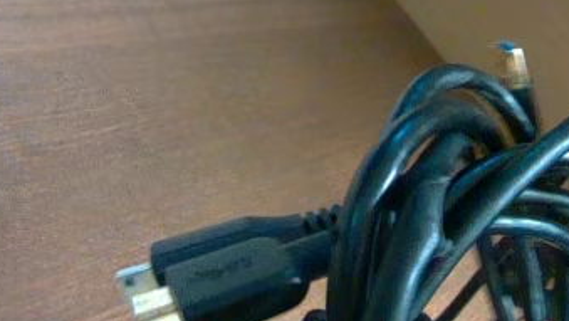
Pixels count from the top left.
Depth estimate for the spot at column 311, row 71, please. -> 69.2 centimeters, roughly.
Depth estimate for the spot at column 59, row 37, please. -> 54.0 centimeters, roughly.
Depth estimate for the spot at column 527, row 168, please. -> 10.1 centimeters, roughly.
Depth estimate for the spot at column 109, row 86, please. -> 53.4 centimeters, roughly.
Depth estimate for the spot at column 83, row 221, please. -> 44.8 centimeters, roughly.
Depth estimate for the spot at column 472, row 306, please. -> 58.2 centimeters, roughly.
